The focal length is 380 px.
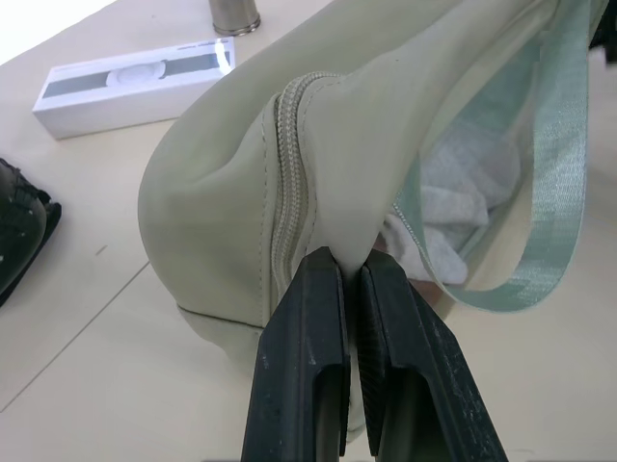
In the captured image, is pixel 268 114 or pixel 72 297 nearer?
pixel 268 114

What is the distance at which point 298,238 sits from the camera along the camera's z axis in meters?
0.108

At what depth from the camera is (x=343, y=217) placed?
8.6 centimetres

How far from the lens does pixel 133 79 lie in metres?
0.359

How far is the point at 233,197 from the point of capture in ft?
0.352

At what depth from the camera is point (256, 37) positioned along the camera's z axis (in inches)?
17.77

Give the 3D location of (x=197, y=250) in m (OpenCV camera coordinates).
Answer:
(-0.036, 0.006, 0.122)

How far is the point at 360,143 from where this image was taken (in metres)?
0.088

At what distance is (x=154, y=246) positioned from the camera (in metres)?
0.125

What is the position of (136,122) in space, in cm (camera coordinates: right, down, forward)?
(-16.9, -10.8, 36.9)

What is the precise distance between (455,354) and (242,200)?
0.224 feet

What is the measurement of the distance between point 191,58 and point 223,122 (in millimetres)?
301

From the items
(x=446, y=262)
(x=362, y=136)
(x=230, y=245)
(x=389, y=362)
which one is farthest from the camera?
(x=446, y=262)

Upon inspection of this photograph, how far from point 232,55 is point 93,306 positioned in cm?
26.0

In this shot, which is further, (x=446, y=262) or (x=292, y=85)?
(x=446, y=262)

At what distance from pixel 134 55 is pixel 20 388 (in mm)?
318

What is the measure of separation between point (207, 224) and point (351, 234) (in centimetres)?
4.9

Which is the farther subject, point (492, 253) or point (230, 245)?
point (492, 253)

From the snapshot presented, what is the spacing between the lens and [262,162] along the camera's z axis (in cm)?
10.1

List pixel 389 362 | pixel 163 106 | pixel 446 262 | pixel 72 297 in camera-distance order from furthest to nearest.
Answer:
pixel 163 106 > pixel 72 297 > pixel 446 262 > pixel 389 362

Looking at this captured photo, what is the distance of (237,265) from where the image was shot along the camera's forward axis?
0.122 meters

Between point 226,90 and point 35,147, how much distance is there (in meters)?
0.347

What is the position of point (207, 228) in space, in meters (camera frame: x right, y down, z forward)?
(-0.031, -0.001, 0.115)
